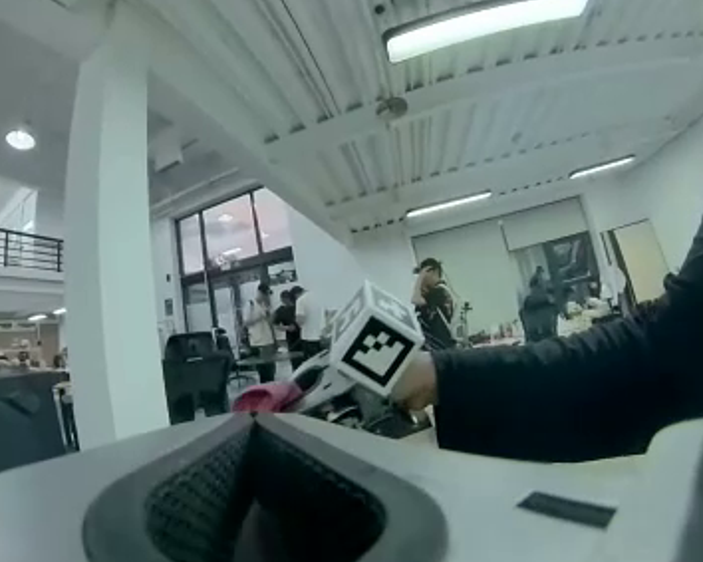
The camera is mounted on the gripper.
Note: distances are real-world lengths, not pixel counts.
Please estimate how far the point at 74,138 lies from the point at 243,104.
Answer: Roughly 1.35 m
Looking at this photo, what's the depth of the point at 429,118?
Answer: Roughly 2.69 m
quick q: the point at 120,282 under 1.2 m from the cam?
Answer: Yes
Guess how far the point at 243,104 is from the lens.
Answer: Roughly 1.84 m
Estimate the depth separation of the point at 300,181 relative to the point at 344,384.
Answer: Roughly 2.90 m
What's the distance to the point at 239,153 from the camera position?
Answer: Roughly 2.04 m
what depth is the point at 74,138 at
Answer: Roughly 0.74 m
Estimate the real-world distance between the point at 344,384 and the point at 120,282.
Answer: Roughly 0.81 m
